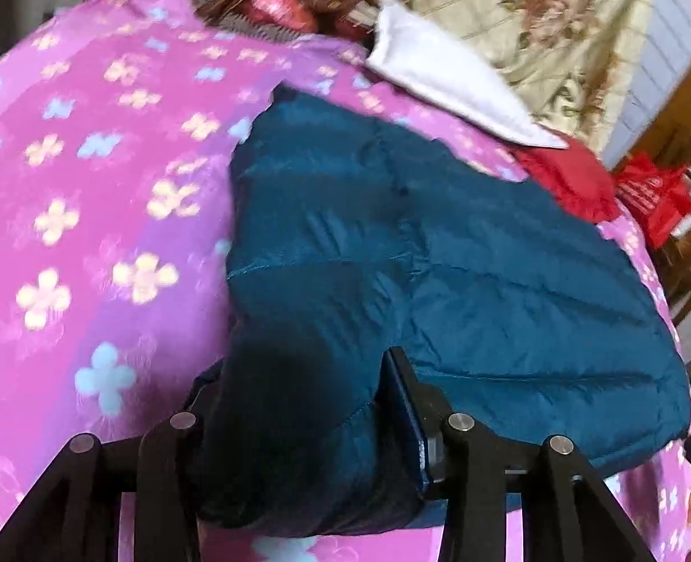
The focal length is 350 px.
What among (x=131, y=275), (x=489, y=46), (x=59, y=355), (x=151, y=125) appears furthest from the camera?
(x=489, y=46)

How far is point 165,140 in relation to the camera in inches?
10.53

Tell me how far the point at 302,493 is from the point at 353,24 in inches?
32.12

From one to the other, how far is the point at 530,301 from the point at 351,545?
0.590 ft

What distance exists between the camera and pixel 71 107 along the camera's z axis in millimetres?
242

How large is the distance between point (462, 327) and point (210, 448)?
0.446ft

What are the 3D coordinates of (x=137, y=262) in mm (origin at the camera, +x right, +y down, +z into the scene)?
(-134, -11, 197)

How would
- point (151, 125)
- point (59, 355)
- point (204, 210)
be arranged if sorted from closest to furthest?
1. point (59, 355)
2. point (204, 210)
3. point (151, 125)

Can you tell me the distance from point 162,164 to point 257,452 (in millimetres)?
256

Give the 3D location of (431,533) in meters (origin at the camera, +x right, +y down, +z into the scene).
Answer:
(0.056, 0.156, 0.170)

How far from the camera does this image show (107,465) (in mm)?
60

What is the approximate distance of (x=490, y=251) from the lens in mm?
214

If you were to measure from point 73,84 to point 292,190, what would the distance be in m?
0.326

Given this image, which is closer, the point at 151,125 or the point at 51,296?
the point at 51,296

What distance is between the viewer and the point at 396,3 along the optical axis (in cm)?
64.2

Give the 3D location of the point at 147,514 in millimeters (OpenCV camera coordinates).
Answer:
(-35, 43, 45)

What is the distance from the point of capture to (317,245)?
6.60 inches

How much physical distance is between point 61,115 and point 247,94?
216mm

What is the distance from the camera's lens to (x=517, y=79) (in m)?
0.801

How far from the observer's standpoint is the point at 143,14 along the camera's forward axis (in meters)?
0.417

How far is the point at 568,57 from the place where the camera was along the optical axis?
70.9cm

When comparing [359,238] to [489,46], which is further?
[489,46]
